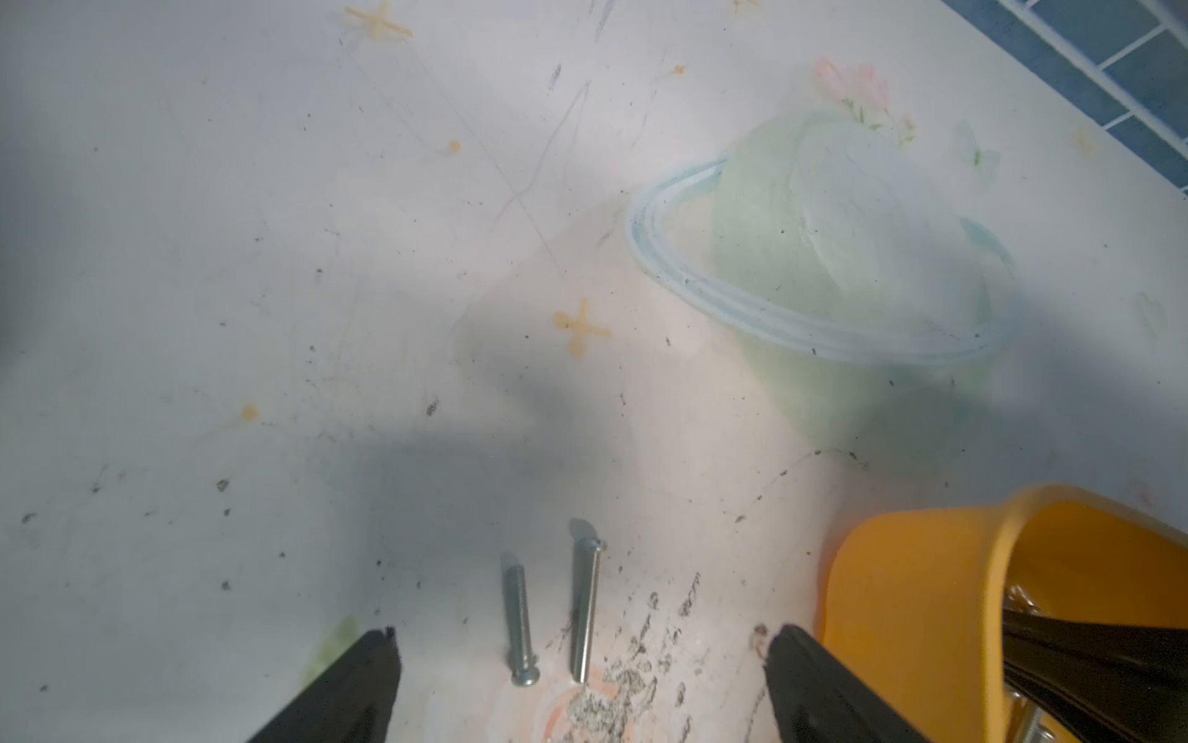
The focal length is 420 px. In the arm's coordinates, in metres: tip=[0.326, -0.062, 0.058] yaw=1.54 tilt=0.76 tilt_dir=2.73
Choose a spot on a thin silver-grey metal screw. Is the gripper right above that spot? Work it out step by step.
Thin silver-grey metal screw: at (591, 545)
Spot straight below the gripper: (532, 589)
Gap right in the picture ≈ 0.021 m
Gap up in the picture ≈ 0.013 m
Picture right, in the arm's axes = (cos(yaw), sin(yaw)) = (cos(1.54), sin(1.54)) = (0.031, 1.000)
Picture up, in the arm's axes = (-sin(yaw), cos(yaw)) = (-1.000, 0.031)
Move = gap right · picture right + gap up · picture up = 0.021 · (0.031, 1.000) + 0.013 · (-1.000, 0.031) = (-0.012, 0.021) m
New position = tip + move = (0.326, -0.062) + (-0.012, 0.021) = (0.314, -0.041) m
Distance to move = √((-0.012)² + 0.021²) = 0.024 m
Lined up (within 0.02 m)? 0.024 ≥ 0.02, so no
